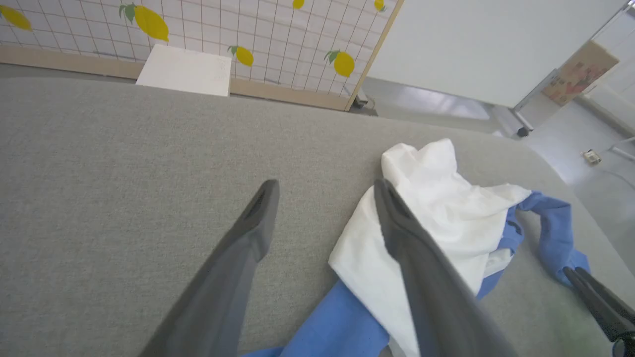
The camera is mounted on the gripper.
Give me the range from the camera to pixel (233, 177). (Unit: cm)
The camera is separated from pixel (233, 177) by 26.4 centimetres.

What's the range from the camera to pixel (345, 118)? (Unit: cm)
The distance from the camera to pixel (345, 118) is 41.1 centimetres.

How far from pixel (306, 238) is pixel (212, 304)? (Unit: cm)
The real-world distance between pixel (212, 304) and pixel (306, 238) is approximately 18.8 centimetres.

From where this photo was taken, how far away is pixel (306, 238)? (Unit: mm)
In this image, the depth of pixel (306, 238) is roughly 245 millimetres.

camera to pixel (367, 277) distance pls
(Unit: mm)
The camera is separated from pixel (367, 277) by 203 millimetres.

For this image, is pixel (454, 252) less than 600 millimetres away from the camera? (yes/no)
Yes

